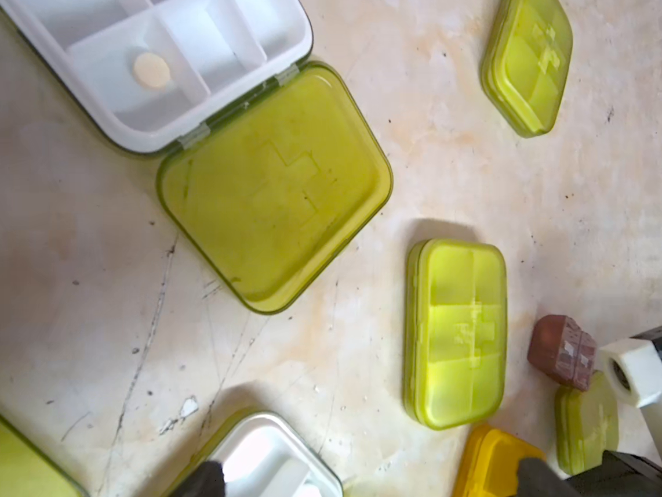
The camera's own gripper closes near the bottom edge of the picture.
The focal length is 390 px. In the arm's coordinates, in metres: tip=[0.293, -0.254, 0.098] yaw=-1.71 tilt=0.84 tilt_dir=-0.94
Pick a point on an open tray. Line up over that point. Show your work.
Open tray: pixel (283, 487)
Going straight down, the gripper lands at: (244, 405)
Error right in the picture ≈ 0.012 m
Error up in the picture ≈ -0.030 m
Picture right, in the arm's axes = (cos(yaw), sin(yaw)) = (cos(-1.71), sin(-1.71)) = (-0.139, -0.990)
Picture up, in the arm's axes = (-sin(yaw), cos(yaw)) = (0.990, -0.139)
Move = error right × picture right + error up × picture up = 0.012 × (-0.139, -0.990) + (-0.030) × (0.990, -0.139) = (-0.031, -0.008) m
Target = tip + move = (0.293, -0.254) + (-0.031, -0.008) = (0.262, -0.262) m
Length of the move = √((-0.031)² + (-0.008)²) = 0.032 m
Lined up already (within 0.02 m)? 0.032 ≥ 0.02, so no
